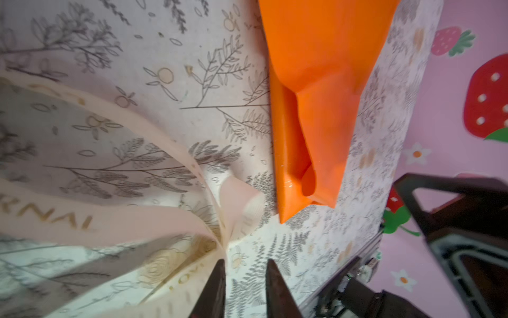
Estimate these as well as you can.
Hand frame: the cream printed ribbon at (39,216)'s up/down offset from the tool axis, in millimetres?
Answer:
I'd say 30 mm up.
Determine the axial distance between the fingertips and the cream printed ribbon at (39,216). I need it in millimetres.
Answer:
Approximately 6 mm.
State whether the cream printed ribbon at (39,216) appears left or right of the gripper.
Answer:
That's left.
